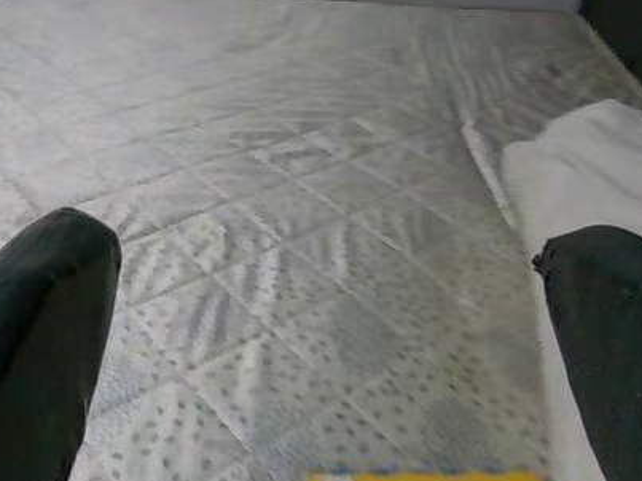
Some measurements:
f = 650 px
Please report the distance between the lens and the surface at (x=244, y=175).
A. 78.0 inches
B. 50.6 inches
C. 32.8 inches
C
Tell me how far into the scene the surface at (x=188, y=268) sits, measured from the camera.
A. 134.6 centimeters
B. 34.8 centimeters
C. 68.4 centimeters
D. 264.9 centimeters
C
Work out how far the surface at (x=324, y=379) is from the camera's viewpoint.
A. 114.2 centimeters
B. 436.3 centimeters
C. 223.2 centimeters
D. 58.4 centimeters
D
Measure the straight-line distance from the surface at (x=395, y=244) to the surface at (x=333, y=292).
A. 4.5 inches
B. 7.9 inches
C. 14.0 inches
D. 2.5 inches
A
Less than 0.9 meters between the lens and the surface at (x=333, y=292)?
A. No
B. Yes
B
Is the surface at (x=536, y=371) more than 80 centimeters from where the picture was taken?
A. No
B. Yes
A
